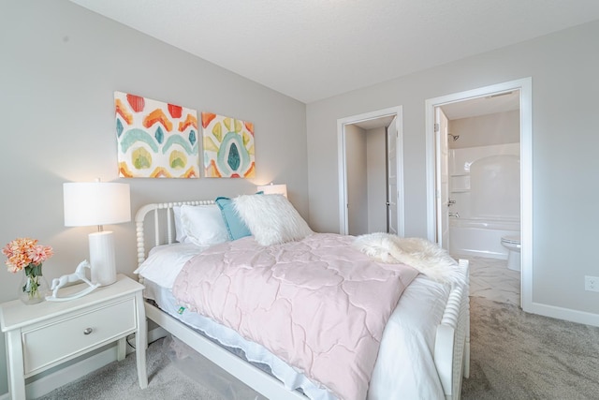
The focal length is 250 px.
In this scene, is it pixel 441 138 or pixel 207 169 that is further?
pixel 441 138

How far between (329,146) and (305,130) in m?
0.49

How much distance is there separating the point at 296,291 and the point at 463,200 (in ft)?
15.9

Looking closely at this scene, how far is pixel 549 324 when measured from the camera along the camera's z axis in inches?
83.5

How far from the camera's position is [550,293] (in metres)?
2.27

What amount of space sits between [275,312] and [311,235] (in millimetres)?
1165

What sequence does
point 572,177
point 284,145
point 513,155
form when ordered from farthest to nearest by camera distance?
point 513,155
point 284,145
point 572,177

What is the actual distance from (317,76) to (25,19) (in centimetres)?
233

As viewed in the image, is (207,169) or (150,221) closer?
(150,221)

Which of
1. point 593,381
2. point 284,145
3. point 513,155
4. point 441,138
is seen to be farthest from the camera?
point 513,155

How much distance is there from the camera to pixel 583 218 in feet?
7.02

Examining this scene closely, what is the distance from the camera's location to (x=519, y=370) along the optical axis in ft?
5.22

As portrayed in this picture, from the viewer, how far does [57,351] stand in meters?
1.22

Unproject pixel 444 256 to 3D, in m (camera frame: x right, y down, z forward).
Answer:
(0.87, 0.34, 1.49)

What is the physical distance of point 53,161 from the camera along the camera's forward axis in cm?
160

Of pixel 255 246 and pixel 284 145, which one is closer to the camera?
pixel 255 246

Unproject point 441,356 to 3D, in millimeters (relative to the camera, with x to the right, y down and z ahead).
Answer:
(449, 495, 789)

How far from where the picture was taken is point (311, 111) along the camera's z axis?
3746mm

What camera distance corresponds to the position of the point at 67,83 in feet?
5.42

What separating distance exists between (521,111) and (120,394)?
384 cm

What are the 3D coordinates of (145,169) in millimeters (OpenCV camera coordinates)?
(-1235, -248, 1998)

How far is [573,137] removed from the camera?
215 centimetres

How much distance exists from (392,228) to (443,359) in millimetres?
3006
